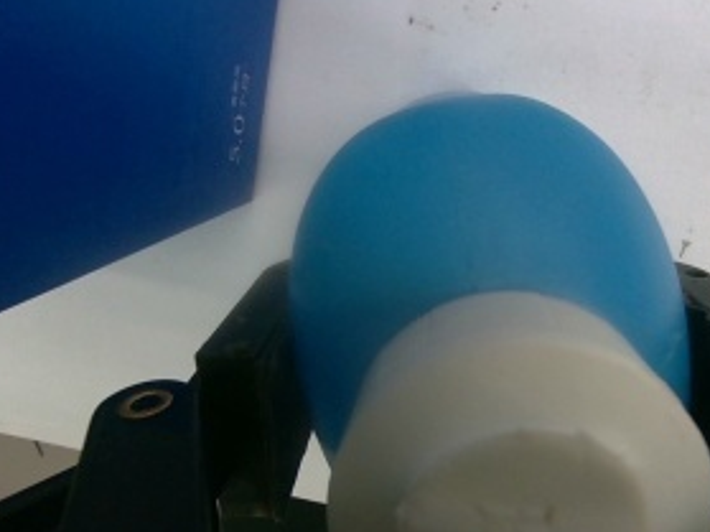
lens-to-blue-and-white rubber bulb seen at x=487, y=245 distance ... 2.8 inches
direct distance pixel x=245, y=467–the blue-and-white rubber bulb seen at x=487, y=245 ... 1.8 inches
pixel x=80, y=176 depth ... 4.8 inches
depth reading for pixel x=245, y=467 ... 3.1 inches
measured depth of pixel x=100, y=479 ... 2.4 inches
